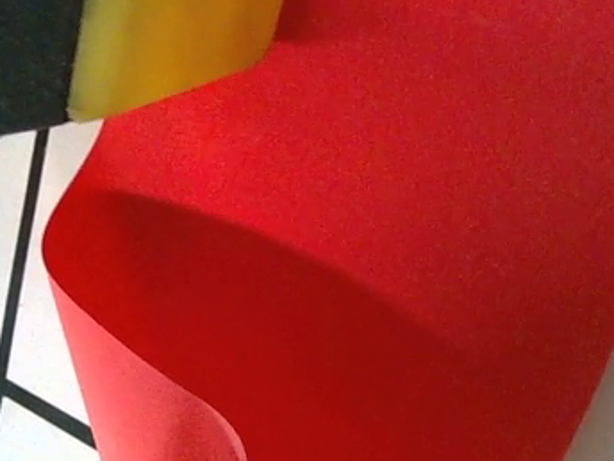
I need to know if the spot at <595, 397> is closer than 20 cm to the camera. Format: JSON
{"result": true}
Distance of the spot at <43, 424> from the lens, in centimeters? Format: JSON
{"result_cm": 14.5}
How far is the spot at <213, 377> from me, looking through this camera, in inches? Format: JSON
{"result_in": 4.9}
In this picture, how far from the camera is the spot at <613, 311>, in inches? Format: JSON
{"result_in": 3.8}
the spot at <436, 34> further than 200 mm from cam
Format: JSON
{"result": false}
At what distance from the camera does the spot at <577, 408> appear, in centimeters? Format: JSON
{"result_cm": 9.9}
